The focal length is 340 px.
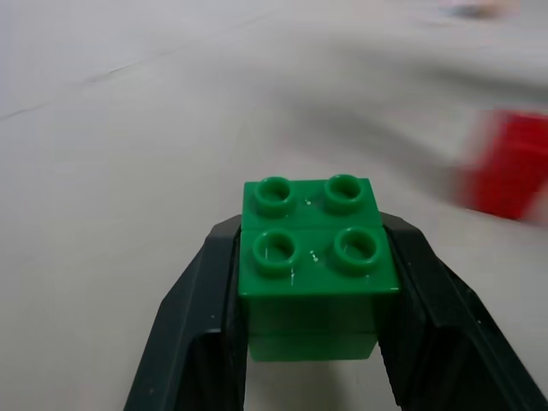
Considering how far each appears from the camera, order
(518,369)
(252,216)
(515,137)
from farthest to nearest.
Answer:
(515,137)
(252,216)
(518,369)

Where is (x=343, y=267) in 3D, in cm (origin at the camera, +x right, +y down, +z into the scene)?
(1.4, 1.2, 6.6)

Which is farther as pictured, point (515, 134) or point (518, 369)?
point (515, 134)

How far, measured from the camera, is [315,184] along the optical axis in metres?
0.083

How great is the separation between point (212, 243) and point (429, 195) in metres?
0.130

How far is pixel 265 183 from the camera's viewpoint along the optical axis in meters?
0.080

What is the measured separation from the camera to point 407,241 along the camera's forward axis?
0.240 feet

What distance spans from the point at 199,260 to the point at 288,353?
0.033 meters

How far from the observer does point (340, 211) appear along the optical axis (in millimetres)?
77

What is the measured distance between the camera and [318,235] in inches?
2.89

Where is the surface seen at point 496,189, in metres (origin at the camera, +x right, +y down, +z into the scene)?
(0.098, -0.007, 0.147)

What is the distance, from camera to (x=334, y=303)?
2.61 inches

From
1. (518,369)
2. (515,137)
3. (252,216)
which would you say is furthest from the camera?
(515,137)

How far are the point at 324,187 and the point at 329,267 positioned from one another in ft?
0.066

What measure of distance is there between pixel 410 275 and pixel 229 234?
39 millimetres

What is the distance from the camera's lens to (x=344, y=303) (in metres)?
0.066

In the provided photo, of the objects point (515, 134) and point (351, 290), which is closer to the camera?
point (351, 290)

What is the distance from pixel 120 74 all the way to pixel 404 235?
0.852 feet

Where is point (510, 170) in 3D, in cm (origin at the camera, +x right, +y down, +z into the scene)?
(10.0, -1.5, 14.1)

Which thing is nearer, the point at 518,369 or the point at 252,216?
the point at 518,369

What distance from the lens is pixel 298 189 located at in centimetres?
8.3

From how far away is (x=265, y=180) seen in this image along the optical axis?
8.0 cm

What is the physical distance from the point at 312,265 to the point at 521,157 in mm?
120
